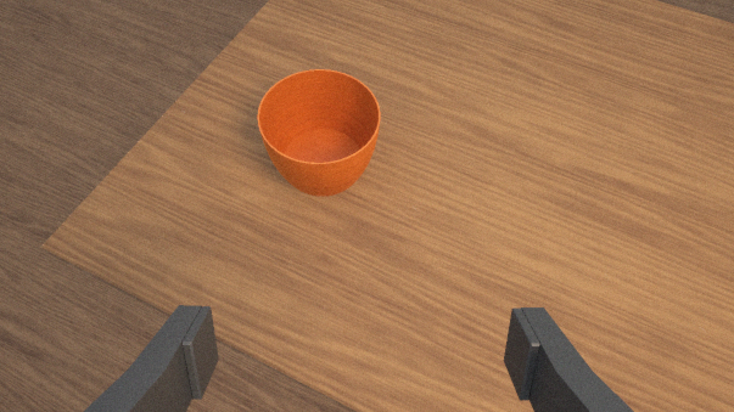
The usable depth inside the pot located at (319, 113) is 6.9 cm.
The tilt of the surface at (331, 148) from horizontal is 0°.
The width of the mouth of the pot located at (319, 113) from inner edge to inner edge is 10.0 cm.
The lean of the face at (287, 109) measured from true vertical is 9°.
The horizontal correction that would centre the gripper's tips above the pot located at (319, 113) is 21.6 cm.
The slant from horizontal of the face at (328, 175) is 86°.
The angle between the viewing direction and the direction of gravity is 28°.
